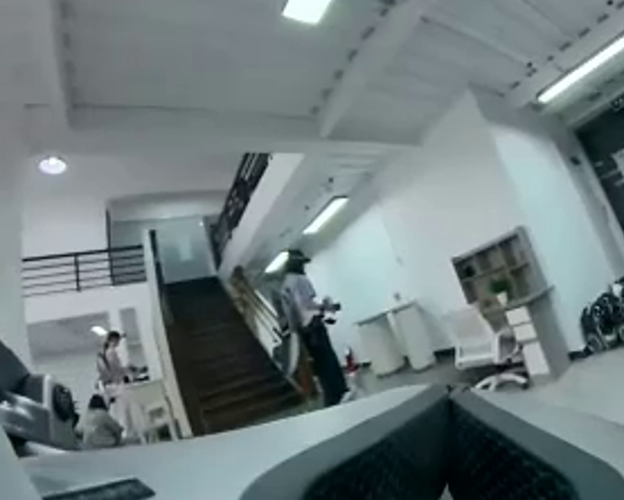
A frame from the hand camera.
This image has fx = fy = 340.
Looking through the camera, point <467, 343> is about 264 centimeters away.
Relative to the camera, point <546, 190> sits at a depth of 276 centimeters.
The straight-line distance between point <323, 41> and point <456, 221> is 207 centimeters.
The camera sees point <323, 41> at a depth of 221 centimeters.
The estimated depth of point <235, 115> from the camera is 280 centimeters.
